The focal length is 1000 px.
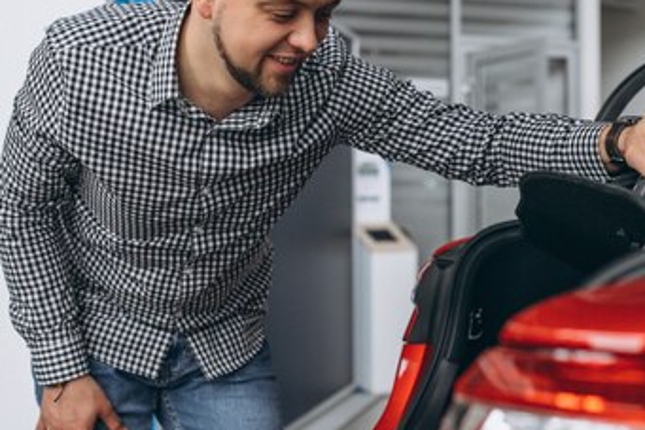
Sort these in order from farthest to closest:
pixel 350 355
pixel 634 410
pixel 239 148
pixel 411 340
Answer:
pixel 350 355 > pixel 239 148 > pixel 411 340 > pixel 634 410

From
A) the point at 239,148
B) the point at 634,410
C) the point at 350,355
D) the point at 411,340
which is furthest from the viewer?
the point at 350,355

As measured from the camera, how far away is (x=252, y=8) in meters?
1.46

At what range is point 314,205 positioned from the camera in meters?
5.22

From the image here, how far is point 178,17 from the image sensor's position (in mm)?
1651

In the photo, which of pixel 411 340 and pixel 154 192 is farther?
pixel 154 192

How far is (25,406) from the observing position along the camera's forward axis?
280 cm

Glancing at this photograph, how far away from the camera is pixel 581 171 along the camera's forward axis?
154 centimetres

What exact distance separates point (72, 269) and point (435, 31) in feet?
26.7

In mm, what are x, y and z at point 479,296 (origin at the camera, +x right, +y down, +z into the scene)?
(220, 114, 1381)

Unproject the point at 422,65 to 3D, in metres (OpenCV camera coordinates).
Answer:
(0.97, -1.45, 9.57)

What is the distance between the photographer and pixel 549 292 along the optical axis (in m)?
1.46

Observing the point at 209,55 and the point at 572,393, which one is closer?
the point at 572,393

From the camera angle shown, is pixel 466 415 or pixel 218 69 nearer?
pixel 466 415

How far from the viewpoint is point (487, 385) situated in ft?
2.23

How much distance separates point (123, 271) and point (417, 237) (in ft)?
25.8

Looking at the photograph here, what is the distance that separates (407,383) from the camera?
4.42 feet

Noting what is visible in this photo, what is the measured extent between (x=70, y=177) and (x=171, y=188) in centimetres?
21

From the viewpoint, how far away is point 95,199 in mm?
1715

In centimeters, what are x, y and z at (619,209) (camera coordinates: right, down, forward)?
(29, -1, 95)

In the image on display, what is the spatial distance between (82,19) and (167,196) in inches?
13.1

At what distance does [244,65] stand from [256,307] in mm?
565

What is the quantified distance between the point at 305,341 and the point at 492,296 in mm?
3808
